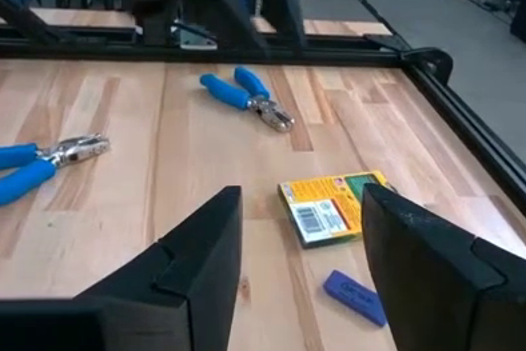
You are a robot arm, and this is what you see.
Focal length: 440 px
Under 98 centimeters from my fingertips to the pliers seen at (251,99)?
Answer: yep
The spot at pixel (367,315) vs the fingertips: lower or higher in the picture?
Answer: lower
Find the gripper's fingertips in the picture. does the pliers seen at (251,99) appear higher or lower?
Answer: higher
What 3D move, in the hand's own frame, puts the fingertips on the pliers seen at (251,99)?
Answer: 3.2 centimeters left, 9.1 centimeters down and 41.3 centimeters forward
